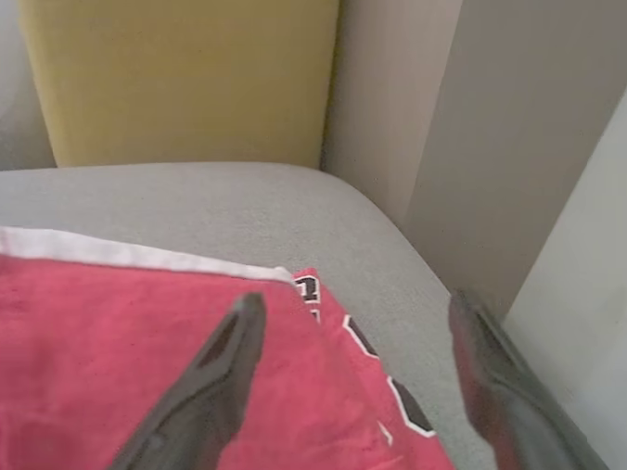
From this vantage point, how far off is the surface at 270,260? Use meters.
0.325
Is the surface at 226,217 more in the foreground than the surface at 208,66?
yes
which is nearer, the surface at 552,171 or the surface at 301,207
surface at 301,207
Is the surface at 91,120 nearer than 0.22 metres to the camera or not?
no
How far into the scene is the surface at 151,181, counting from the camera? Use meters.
0.406
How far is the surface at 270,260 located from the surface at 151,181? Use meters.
0.149
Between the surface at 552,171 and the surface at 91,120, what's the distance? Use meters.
0.490
